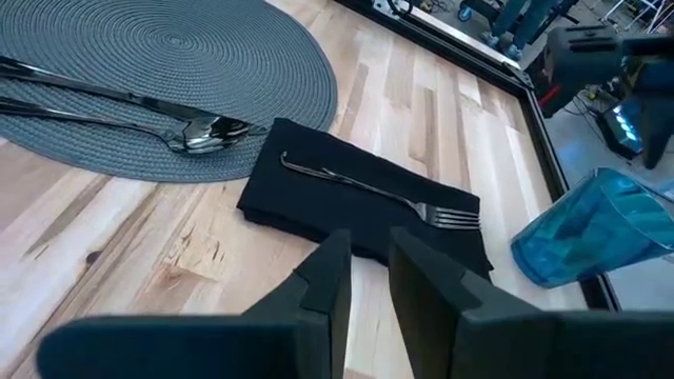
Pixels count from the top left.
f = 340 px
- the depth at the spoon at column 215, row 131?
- roughly 0.286 m
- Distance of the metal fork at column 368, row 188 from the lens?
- roughly 0.331 m
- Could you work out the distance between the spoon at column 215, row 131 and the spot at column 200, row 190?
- roughly 0.052 m
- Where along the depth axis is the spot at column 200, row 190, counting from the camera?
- roughly 0.269 m
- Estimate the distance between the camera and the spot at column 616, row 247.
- roughly 0.294 m
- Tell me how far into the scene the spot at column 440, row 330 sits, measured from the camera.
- roughly 0.067 m
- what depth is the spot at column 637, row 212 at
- roughly 0.317 m
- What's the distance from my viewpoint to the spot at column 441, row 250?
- roughly 0.323 m
